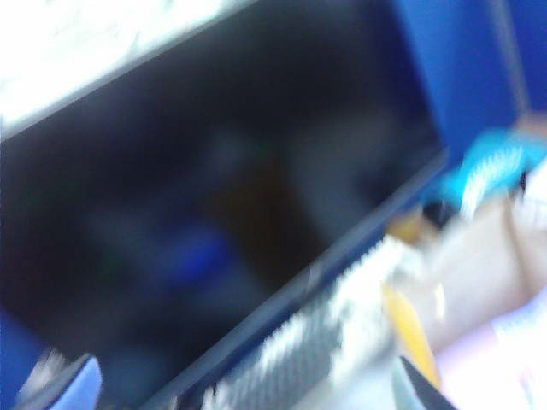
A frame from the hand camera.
Operator: What side-to-side motion aligns the claw with the bag near (410, 334) in cm? A rough figure will do. Number only. Positive means left.
Robot: -11
Operator: What's the distance from my viewpoint to the bag near (410, 334) in cm? A rough figure will do. Number only.
Robot: 31
